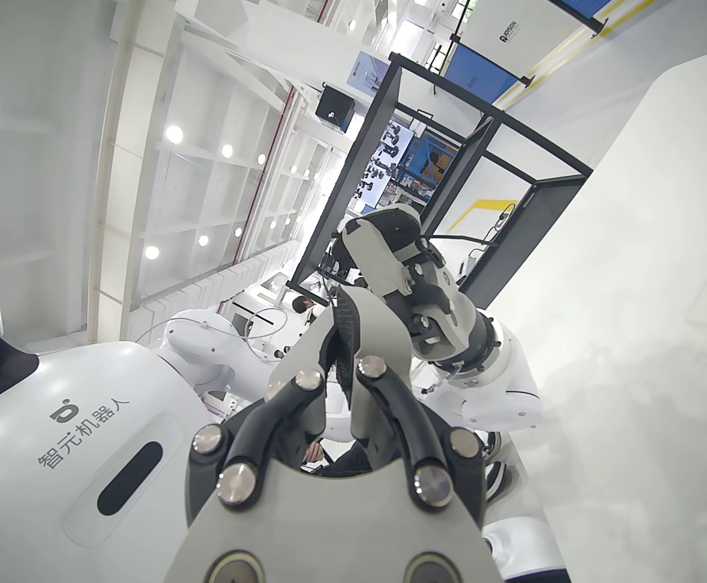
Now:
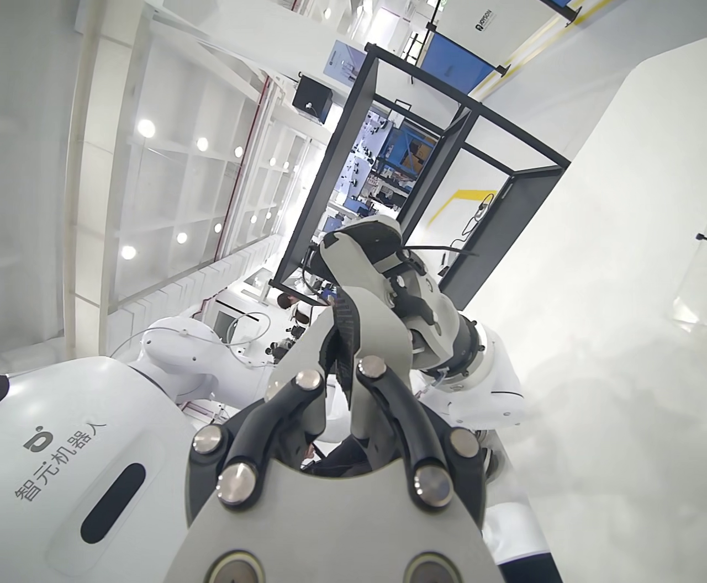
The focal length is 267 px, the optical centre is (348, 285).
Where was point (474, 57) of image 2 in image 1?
[497, 67]
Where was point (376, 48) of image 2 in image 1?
[400, 57]
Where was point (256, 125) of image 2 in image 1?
[279, 133]
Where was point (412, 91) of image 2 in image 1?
[435, 101]
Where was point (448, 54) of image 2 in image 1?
[471, 65]
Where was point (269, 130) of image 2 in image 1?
[291, 138]
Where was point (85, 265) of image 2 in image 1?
[112, 262]
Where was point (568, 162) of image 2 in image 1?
[590, 171]
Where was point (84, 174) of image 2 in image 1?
[115, 176]
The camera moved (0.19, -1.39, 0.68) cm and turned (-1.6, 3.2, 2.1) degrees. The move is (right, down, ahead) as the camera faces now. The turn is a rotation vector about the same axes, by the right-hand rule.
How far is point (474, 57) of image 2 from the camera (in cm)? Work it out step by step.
Match in image 1: (497, 67)
Lens distortion: too large to triangulate
Depth ≈ 261.3 cm
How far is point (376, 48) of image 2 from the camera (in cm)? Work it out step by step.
Match in image 1: (400, 57)
Lens distortion: too large to triangulate
Depth ≈ 66.6 cm
